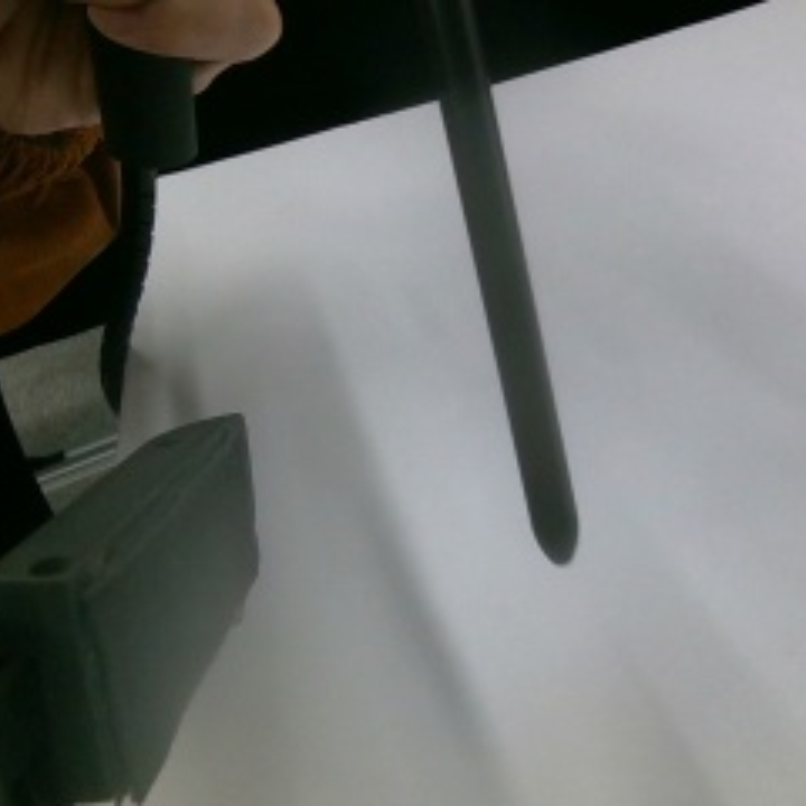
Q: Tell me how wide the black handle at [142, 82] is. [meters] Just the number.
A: 0.022
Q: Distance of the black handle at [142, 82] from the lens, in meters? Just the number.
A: 0.178
